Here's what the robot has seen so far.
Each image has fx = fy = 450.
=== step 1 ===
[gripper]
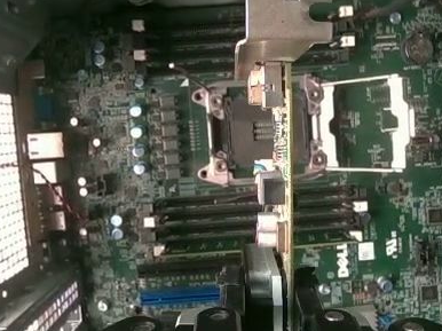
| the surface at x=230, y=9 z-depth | 12.5 in |
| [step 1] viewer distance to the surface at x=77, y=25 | 12.8 in |
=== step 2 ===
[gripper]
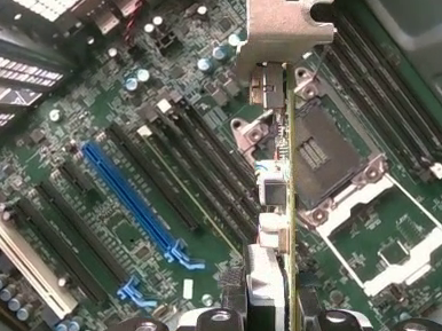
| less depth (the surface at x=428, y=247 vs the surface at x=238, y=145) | The surface at x=428, y=247 |
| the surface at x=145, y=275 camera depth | 12.5 in |
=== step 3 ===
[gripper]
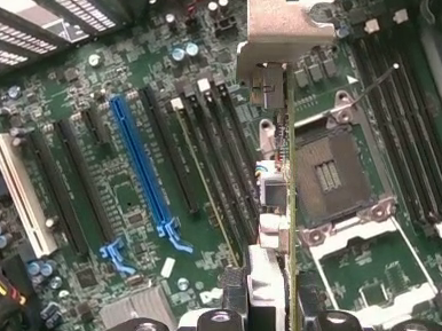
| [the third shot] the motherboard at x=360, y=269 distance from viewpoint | 12.4 in |
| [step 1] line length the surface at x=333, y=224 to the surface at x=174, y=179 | 4.7 in |
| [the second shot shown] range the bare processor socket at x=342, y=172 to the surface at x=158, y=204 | 5.0 in |
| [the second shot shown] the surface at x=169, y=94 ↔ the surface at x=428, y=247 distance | 7.4 in |
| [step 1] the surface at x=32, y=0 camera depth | 10.3 in |
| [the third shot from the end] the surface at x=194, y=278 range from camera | 13.3 in |
